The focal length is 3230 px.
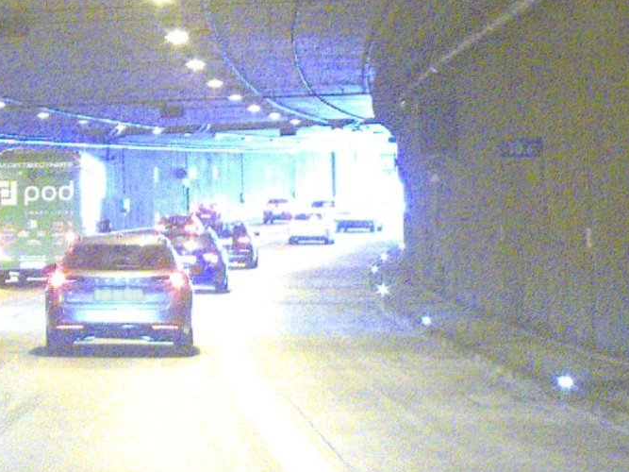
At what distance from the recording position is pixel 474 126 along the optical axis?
52782 mm

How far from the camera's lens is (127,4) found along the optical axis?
2126 inches

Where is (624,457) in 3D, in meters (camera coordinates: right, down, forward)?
(2.13, 1.51, 22.37)

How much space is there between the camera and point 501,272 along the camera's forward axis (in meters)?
51.5

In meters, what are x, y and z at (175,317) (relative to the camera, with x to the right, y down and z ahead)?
(-1.63, 0.95, 37.97)

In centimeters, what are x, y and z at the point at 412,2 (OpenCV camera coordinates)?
(168, -398, 5582)

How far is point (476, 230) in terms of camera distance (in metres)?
56.0

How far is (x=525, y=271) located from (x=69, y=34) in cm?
1760

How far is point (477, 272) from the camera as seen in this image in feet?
188

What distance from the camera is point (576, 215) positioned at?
39039 mm

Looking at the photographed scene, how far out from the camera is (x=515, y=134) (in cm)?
4657

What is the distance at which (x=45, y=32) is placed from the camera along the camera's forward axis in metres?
55.1

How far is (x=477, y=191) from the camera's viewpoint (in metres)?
56.9
